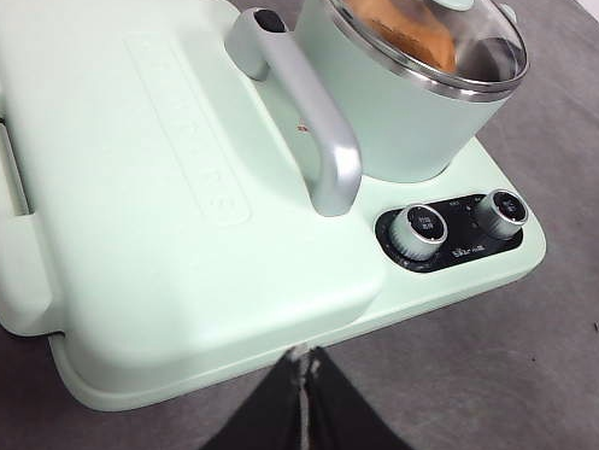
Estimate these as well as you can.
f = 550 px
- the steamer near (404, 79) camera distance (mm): 330
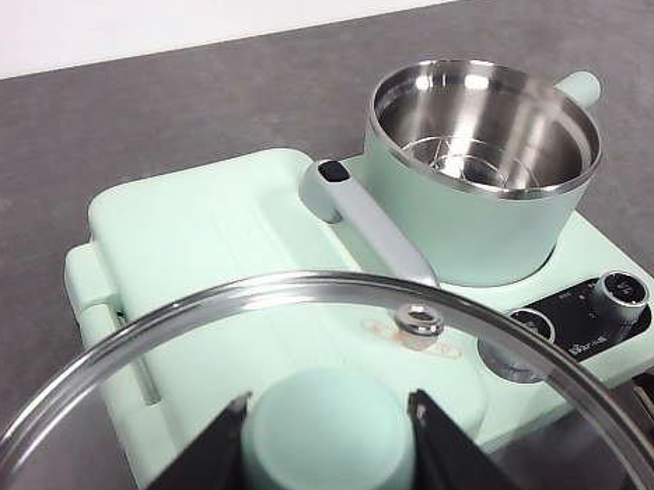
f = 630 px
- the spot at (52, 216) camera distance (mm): 532
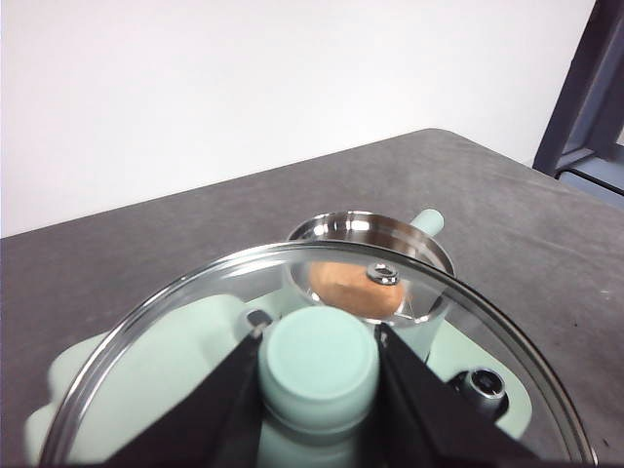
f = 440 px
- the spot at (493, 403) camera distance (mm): 380
